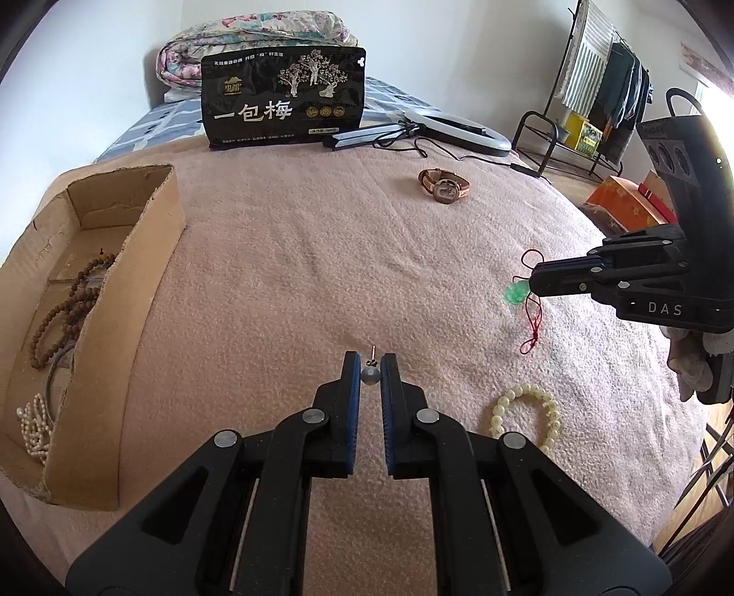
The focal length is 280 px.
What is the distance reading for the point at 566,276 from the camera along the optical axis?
0.143 metres

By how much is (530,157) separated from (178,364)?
6.967ft

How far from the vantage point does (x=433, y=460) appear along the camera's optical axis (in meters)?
0.067

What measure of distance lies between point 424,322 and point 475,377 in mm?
52

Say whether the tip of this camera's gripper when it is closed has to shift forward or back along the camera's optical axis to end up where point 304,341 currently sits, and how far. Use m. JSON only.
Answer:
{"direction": "forward", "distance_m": 0.039}

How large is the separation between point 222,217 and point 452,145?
1.423ft

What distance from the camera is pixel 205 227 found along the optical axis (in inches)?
8.87

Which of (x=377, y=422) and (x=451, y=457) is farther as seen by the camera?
(x=377, y=422)

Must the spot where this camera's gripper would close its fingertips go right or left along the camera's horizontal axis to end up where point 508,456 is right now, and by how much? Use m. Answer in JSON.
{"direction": "right", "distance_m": 0.038}

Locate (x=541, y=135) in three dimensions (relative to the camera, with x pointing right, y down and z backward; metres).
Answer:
(1.142, -1.010, -1.400)

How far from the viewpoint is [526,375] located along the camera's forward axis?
0.173 meters

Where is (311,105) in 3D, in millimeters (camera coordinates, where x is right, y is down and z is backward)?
(-80, -262, -336)

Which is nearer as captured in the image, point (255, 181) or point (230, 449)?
point (230, 449)

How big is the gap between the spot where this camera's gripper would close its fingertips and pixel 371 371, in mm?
11

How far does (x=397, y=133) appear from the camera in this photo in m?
0.423

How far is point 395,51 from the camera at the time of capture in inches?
45.98

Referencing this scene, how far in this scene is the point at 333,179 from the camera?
0.308 meters

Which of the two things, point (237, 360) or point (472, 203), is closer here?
point (237, 360)

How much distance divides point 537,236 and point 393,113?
0.505m

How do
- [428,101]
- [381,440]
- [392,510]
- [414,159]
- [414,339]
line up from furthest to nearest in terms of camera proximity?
[428,101]
[414,159]
[414,339]
[381,440]
[392,510]

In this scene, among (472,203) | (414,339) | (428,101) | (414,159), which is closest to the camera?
(414,339)

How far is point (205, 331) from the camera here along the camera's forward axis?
16.0cm

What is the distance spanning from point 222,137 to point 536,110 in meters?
2.371

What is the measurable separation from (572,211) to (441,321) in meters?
0.401

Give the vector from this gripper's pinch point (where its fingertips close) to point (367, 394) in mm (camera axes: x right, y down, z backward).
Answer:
(0, 25, -22)

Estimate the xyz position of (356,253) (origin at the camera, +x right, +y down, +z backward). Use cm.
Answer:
(-1.0, -2.9, -23.0)

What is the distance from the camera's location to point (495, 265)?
0.246 meters
